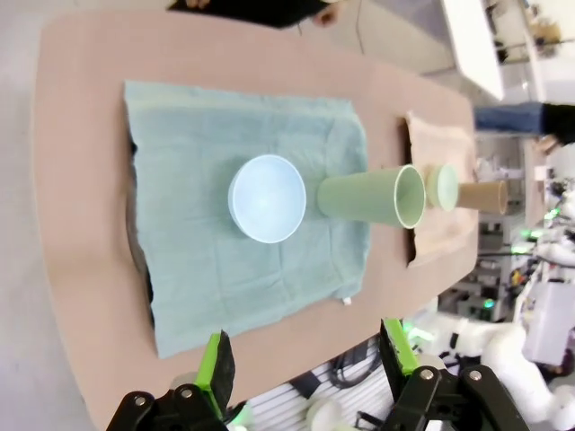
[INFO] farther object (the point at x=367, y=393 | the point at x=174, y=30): The point at x=367, y=393
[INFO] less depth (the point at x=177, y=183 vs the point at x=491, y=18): The point at x=177, y=183
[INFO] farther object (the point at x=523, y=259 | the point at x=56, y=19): The point at x=523, y=259
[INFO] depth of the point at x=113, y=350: 0.357 m
